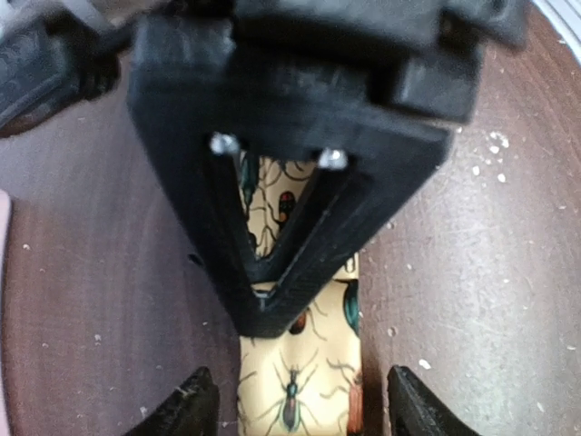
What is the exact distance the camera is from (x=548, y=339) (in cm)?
9.4

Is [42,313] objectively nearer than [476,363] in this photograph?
No

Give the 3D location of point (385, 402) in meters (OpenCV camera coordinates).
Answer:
(0.034, 0.069, 0.103)

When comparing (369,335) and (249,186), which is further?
(249,186)

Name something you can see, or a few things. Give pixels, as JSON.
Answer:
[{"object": "tan tie", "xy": [294, 382]}]

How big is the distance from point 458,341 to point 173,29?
0.429 ft

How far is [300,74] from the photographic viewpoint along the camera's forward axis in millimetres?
47

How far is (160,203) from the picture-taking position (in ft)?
0.488

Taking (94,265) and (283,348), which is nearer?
(283,348)

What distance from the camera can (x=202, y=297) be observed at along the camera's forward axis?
13.0 cm

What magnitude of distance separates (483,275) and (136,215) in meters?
0.171

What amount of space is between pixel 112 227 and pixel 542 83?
0.871 feet

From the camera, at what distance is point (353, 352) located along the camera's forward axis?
8.8 centimetres

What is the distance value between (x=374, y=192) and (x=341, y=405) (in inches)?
2.53

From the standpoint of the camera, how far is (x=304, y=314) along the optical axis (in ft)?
0.310

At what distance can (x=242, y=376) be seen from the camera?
0.301 ft

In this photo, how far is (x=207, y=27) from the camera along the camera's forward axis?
0.132 ft

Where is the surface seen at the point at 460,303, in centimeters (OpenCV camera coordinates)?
(6.5, 3.1, 10.8)
